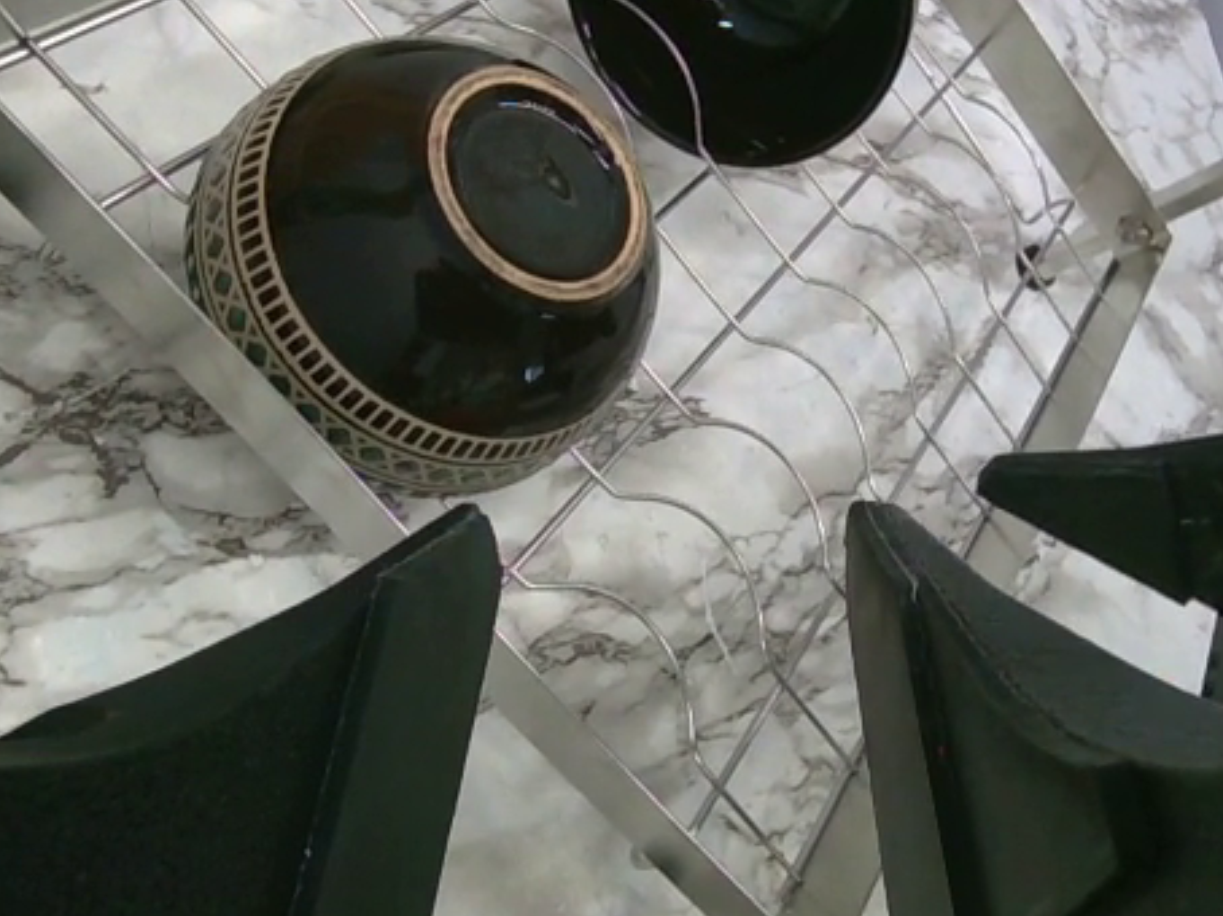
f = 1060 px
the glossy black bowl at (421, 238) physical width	100 millimetres
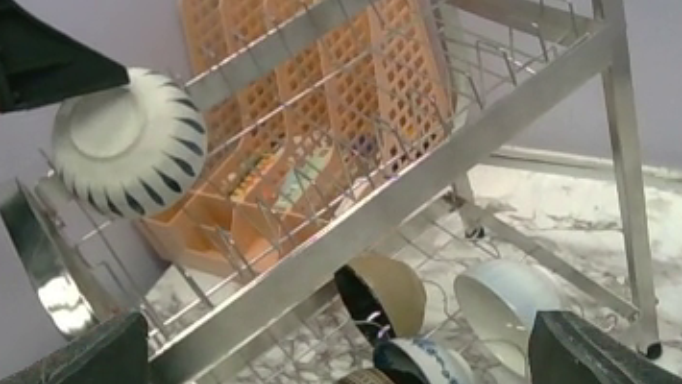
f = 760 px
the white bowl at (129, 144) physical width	102 millimetres
